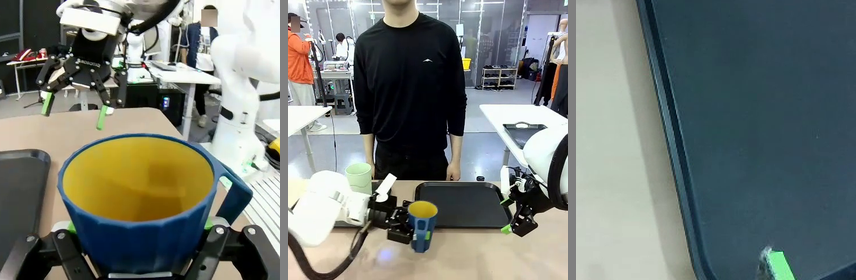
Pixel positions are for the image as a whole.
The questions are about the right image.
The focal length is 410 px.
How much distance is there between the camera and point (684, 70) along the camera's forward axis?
268 millimetres

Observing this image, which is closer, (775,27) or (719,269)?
(719,269)

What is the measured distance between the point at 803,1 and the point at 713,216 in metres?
0.197

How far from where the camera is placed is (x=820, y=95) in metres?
0.316

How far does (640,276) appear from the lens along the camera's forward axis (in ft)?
0.763

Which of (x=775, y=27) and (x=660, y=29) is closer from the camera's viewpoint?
(x=660, y=29)

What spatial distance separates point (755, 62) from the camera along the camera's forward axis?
11.59 inches

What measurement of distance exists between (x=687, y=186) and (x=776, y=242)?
0.077 m

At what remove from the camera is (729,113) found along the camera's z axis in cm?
27.7

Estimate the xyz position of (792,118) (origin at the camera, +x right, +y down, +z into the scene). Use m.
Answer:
(0.057, -0.016, 0.299)

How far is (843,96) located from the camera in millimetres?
327

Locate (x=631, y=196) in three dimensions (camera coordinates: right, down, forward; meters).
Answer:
(-0.051, 0.034, 0.240)

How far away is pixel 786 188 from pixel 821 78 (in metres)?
0.097

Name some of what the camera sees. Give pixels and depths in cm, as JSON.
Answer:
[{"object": "black tray", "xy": [786, 71], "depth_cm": 30.5}]

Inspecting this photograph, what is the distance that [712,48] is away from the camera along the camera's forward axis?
281mm

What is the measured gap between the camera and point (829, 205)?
301 millimetres

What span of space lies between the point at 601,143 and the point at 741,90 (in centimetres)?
10.6
